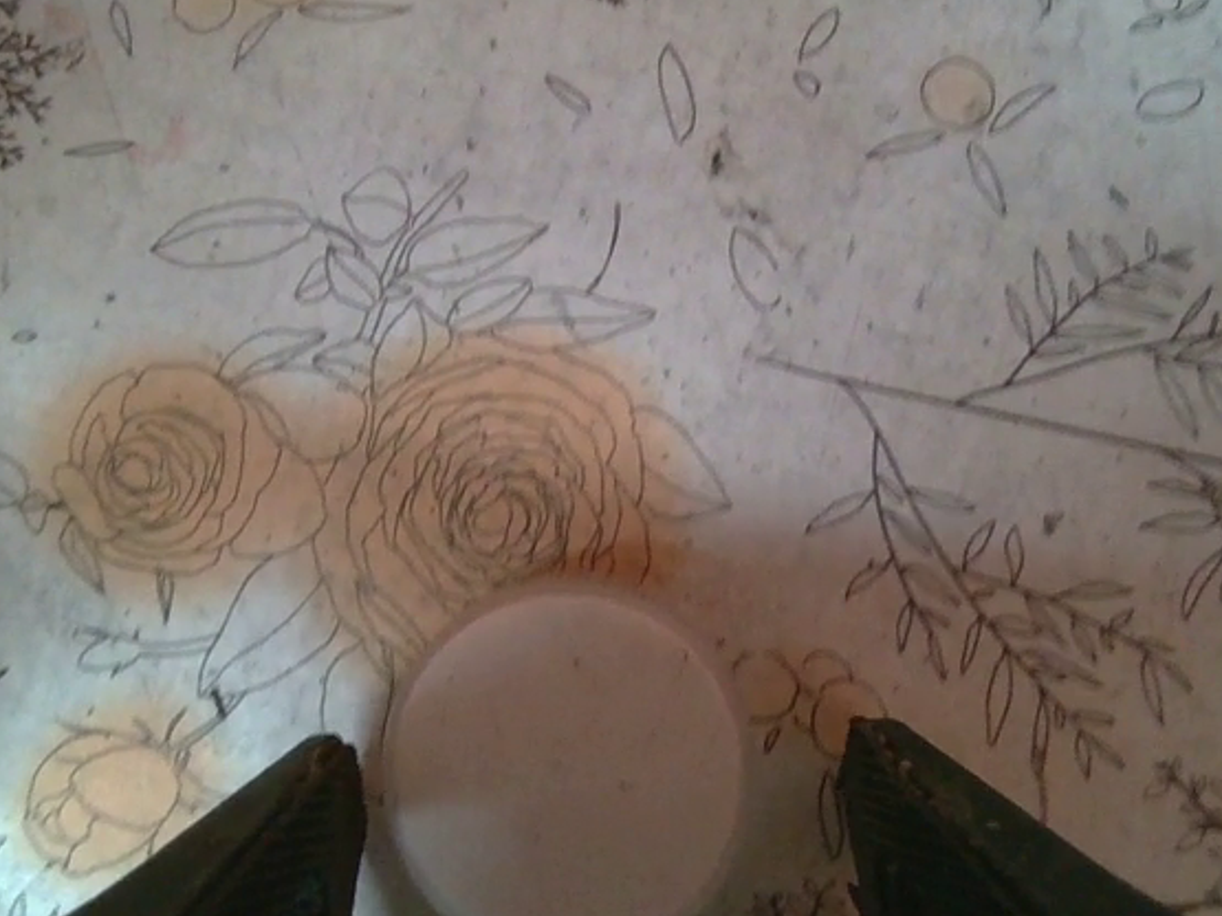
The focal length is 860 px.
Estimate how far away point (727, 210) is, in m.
0.10
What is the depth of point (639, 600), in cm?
9.6
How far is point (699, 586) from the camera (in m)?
0.10
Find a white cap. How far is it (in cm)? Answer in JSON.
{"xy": [564, 740], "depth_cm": 8.8}
